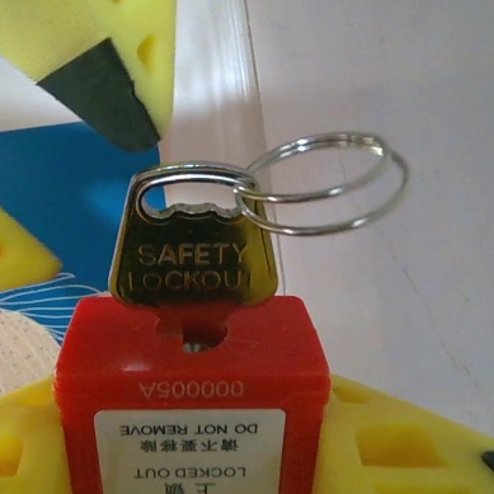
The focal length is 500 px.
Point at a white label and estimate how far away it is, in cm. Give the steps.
Location: (178, 465)
Edge pixels: (100, 465), (280, 465)
Span in pixels = 280 - 100 = 180 px
Physical span ≈ 2.6 cm
Depth = focal length · physical span / span in pixels = 500 · 2.6 / 180 = 7.2 cm
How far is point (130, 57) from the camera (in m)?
0.075
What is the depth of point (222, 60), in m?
0.615
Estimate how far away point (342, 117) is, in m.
0.354
